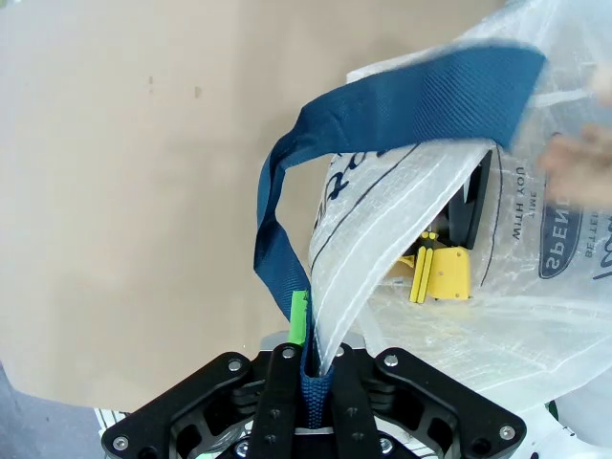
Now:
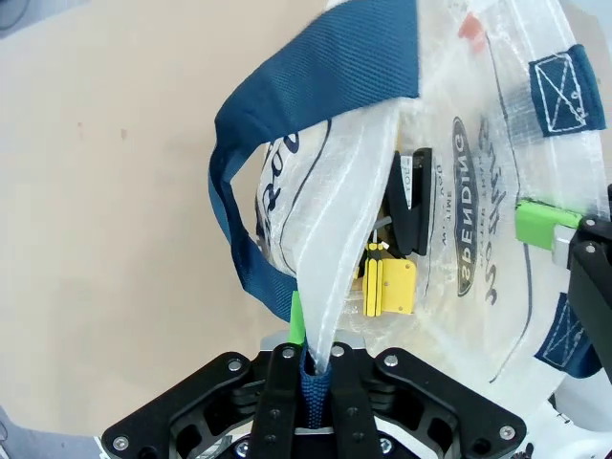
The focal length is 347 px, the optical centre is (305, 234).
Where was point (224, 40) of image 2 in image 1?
[311, 19]
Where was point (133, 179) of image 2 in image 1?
[202, 138]
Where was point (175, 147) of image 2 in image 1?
[251, 113]
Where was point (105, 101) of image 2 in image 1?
[182, 57]
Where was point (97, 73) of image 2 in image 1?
[175, 28]
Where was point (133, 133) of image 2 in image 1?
[208, 93]
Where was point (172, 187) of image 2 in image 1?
[243, 152]
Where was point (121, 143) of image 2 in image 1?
[194, 101]
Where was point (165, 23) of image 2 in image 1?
out of view
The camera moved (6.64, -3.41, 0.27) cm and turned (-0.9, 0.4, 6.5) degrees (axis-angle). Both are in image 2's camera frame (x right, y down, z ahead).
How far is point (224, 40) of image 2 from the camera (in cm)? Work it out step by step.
Match in image 1: (311, 19)
Lens distortion: too large to triangulate
Depth ~ 33.7 cm
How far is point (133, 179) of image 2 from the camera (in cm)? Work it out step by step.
Match in image 1: (202, 138)
Lens distortion: too large to triangulate
Depth ~ 35.0 cm
